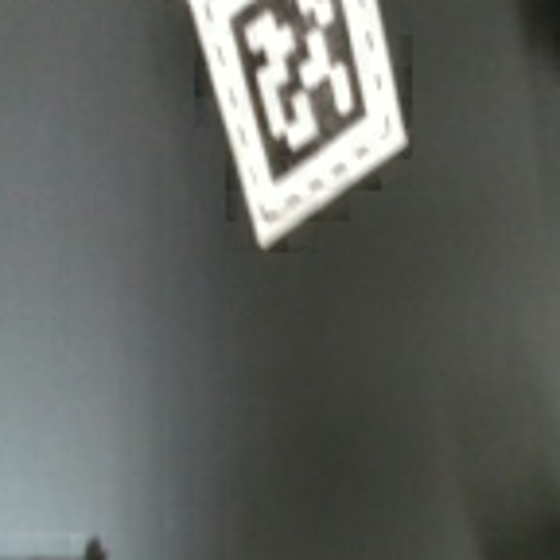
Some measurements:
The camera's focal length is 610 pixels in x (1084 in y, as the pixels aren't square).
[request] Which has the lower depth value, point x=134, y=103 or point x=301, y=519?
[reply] point x=134, y=103
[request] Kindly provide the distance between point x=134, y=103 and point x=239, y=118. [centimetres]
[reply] 4.1 centimeters
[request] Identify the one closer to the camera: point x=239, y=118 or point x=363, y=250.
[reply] point x=239, y=118
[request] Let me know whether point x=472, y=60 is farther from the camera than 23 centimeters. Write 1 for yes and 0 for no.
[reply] 0
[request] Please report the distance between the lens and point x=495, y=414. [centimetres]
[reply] 16.2 centimeters
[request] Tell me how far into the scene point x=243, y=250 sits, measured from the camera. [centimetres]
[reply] 15.3 centimeters
